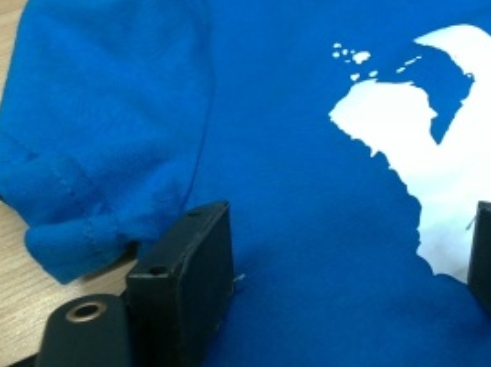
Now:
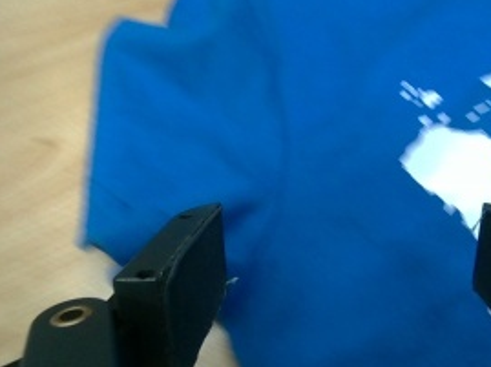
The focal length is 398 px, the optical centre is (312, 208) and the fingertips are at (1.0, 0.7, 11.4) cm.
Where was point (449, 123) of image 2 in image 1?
[379, 77]
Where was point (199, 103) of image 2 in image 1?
[123, 62]
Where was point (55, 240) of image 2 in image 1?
out of view
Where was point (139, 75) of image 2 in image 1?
[61, 37]
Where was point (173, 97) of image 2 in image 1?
[96, 56]
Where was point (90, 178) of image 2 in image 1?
out of view
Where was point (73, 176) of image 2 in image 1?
out of view
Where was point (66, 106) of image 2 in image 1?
out of view
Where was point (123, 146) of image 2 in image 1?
[35, 101]
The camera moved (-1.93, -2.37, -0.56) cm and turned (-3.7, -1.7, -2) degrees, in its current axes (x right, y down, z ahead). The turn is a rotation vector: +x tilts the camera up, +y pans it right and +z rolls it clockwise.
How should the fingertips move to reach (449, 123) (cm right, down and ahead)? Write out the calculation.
Same point in image 1: (379, 77)
Lens distortion: small
With the camera's turn undone = (379, 77) rotated by (3.7, 1.7, 2) degrees = (398, 50)
Parallax in y = 50 − 123 = -73 px
Pixels from centre = 50 − 208 = -158 px
Depth = (focal length × move down − pixels from centre × move ahead) ÷ parallax = (398 × (-2.37) − (-158) × (-0.56)) ÷ (-73) = (-943.26 − 88.48) ÷ (-73) = -1031.74 ÷ (-73) = 14.1 cm
Right of the camera = (x − centre x) × depth ÷ focal length = (449 − 312) × 14.1 ÷ 398 = 4.9 cm
Down from the camera = (y − centre y) × depth ÷ focal length = (123 − 208) × 14.1 ÷ 398 = -3.0 cm
Offset = (right, down, depth) − fingertips = (4.9, -3.0, 14.1) − (1.0, 0.7, 11.4) = (3.9, -3.7, 2.7) cm
Between the fingers? no
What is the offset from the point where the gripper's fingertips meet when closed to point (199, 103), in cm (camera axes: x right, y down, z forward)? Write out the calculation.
Same point in image 1: (123, 62)
Lens distortion: small
With the camera's turn undone = (123, 62) rotated by (3.7, 1.7, 2) degrees = (138, 28)
Parallax in y = 28 − 103 = -75 px
Pixels from centre = 28 − 208 = -180 px
Depth = (focal length × move down − pixels from centre × move ahead) ÷ parallax = (398 × (-2.37) − (-180) × (-0.56)) ÷ (-75) = (-943.26 − 100.8) ÷ (-75) = -1044.06 ÷ (-75) = 13.9 cm
Right of the camera = (x − centre x) × depth ÷ focal length = (199 − 312) × 13.9 ÷ 398 = -3.9 cm
Down from the camera = (y − centre y) × depth ÷ focal length = (103 − 208) × 13.9 ÷ 398 = -3.7 cm
Offset = (right, down, depth) − fingertips = (-3.9, -3.7, 13.9) − (1.0, 0.7, 11.4) = (-4.9, -4.4, 2.5) cm
Between the fingers? no
